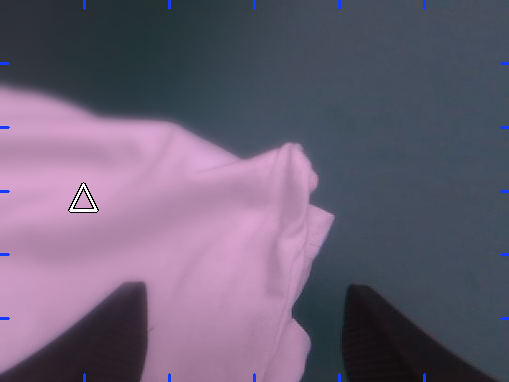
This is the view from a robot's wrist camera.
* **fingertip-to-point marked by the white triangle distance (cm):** 13
